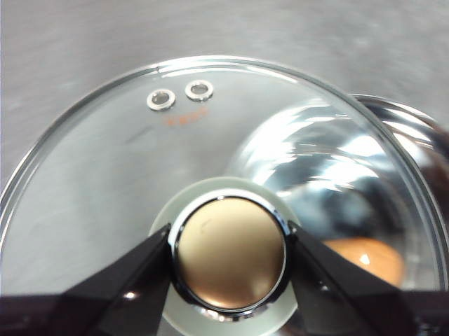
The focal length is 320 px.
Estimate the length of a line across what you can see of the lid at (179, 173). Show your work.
True span ≈ 21.7 cm
Opposite edges: (13, 176), (418, 171)
Apparent span = √((418 − 13)² + (176 − 171)²) = 405 px
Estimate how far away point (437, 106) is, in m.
0.463
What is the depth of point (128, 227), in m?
0.370
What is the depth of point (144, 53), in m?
0.442
